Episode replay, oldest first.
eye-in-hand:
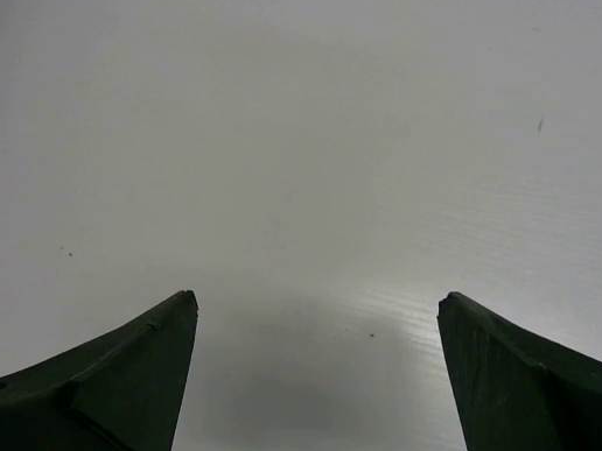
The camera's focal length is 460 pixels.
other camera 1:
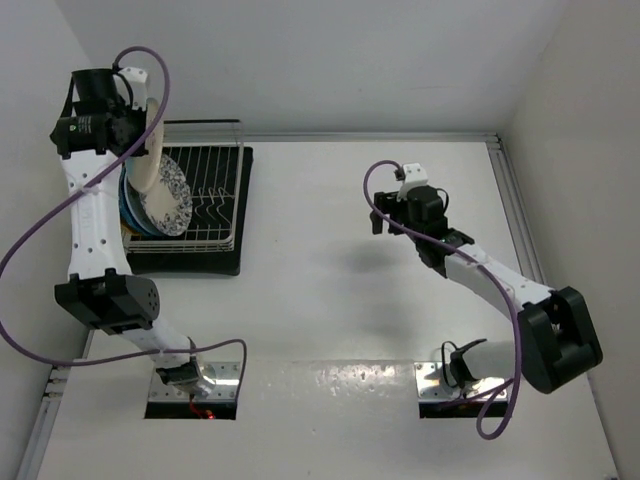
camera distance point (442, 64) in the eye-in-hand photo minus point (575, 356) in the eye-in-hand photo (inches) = 9.3
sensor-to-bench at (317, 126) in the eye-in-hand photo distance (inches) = 12.7
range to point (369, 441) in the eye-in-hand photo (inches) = 10.6
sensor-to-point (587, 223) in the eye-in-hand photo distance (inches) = 11.1
